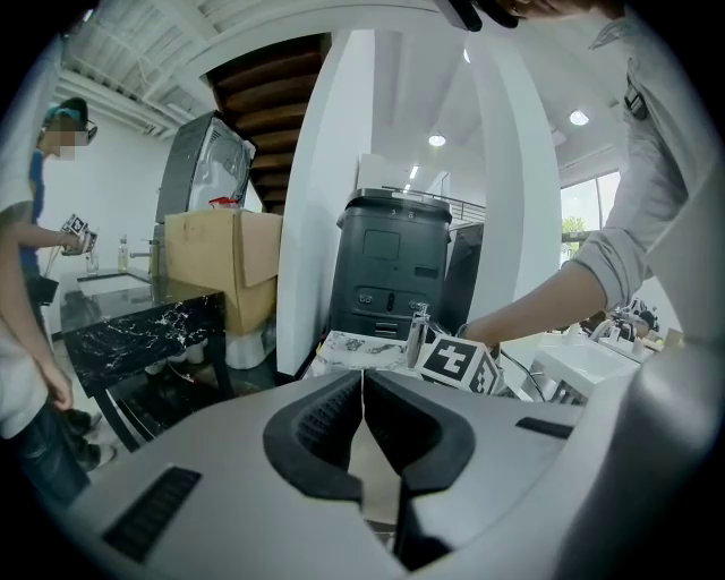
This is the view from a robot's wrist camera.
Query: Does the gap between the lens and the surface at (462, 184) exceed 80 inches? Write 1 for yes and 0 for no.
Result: 1
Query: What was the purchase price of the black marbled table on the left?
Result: The price of the table cannot be determined from the photograph.
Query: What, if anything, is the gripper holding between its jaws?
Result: Nothing visible.
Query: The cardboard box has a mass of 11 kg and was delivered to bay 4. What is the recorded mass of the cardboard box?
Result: The recorded mass of the cardboard box is 11 kg.
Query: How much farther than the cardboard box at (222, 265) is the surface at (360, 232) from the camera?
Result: 10.5 inches
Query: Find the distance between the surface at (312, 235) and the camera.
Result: 31.9 inches
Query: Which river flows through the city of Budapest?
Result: The Danube.
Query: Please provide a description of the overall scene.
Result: The photograph shows a bright indoor space with white walls and ceiling lights, viewed through a wide-angle lens above a gripper. A black marbled table and a cardboard box stand on the left, a large dark grey unit stands in the centre, and sinks with faucets are visible. People are partly visible on both sides.
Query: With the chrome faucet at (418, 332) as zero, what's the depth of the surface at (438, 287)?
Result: 15.7 inches
